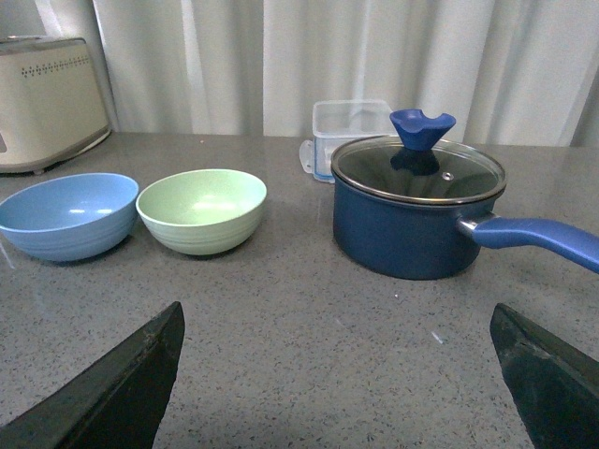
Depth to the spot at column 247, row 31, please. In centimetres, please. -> Maybe 68.5 cm.
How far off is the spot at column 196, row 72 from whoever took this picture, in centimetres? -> About 70.6 cm.
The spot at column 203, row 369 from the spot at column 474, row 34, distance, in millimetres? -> It's about 665 mm.
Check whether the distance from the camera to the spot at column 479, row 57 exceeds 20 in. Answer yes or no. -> yes
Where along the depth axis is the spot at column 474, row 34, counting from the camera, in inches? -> Estimated at 24.5 in.
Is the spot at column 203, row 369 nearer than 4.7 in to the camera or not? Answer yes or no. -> no
